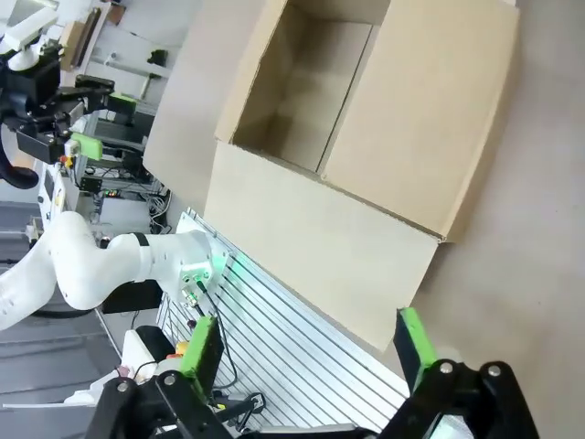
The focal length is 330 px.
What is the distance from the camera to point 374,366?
0.543 metres

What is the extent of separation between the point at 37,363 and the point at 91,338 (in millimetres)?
783

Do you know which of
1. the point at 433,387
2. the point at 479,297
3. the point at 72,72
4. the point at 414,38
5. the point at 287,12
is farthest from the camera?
the point at 72,72

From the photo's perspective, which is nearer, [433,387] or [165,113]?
[433,387]

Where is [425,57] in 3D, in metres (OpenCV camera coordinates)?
(0.117, -0.150, 0.250)

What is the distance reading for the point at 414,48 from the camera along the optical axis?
0.826 feet

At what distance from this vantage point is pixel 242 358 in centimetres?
76.0

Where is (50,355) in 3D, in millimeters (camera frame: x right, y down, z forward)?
(-2673, 1423, 2749)

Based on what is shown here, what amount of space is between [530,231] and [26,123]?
56.2 cm

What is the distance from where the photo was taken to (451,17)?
0.769 ft

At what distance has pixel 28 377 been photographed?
2.387 meters

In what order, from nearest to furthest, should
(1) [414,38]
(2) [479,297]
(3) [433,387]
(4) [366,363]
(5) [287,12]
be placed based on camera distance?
(3) [433,387], (1) [414,38], (2) [479,297], (5) [287,12], (4) [366,363]

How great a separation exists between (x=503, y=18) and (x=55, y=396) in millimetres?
3960

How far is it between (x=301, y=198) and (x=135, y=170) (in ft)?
7.285

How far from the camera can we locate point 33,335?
9.059 ft

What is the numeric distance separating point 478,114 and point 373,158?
10.3 centimetres

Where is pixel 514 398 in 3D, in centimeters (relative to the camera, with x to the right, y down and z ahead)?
(6.6, 5.1, 7.3)

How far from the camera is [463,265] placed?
13.58 inches

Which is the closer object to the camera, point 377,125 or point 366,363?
point 377,125

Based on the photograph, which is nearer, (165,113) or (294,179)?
(294,179)

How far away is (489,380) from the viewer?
0.084 m

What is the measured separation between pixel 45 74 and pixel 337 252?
1.260ft

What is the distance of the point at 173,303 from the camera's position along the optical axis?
0.931m
